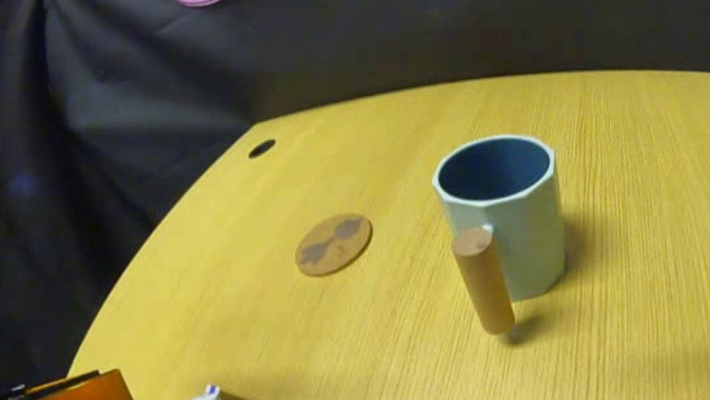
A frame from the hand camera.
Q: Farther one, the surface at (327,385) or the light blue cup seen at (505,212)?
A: The surface at (327,385) is further.
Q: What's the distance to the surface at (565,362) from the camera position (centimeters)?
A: About 20.8 cm.
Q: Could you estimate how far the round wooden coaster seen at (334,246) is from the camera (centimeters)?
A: 40.5 cm from the camera.
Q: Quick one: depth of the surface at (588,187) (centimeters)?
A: Depth: 32.7 cm.
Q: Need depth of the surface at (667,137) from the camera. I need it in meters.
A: 0.340 m or so.
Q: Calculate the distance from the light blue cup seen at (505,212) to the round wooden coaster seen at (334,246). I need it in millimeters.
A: They're about 217 mm apart.
